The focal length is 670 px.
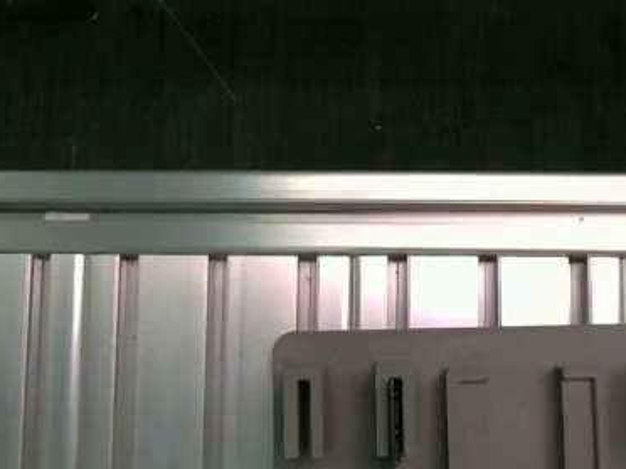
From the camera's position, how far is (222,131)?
1.116 metres

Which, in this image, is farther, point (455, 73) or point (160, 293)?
point (455, 73)

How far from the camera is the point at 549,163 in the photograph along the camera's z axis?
104.5 cm

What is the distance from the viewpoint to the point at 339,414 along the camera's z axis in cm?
27.5

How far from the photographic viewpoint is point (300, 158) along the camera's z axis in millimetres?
1092

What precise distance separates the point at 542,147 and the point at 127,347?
35.38 inches

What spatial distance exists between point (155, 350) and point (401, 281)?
0.111 metres

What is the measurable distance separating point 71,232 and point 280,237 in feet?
0.303

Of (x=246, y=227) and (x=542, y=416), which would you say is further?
(x=246, y=227)

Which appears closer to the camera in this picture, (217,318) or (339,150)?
(217,318)

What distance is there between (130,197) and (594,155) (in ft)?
2.999

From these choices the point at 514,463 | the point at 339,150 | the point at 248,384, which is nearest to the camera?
the point at 514,463

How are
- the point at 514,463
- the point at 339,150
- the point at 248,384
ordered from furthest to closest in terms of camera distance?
the point at 339,150 > the point at 248,384 > the point at 514,463

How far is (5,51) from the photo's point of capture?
119.6 centimetres

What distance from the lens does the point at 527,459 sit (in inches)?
10.34

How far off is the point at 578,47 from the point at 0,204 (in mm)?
1002

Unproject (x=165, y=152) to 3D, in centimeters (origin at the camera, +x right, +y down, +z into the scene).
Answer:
(-23.3, -13.0, 112.1)

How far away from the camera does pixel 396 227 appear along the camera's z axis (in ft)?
0.957

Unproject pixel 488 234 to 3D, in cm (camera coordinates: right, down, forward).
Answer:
(7.7, 0.0, 28.6)

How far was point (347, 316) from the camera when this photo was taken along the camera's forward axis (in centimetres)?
28.7

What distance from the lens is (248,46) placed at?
1141 mm

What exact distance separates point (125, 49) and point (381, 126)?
1.454 ft

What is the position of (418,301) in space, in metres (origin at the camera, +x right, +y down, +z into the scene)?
(0.046, 0.029, 0.284)
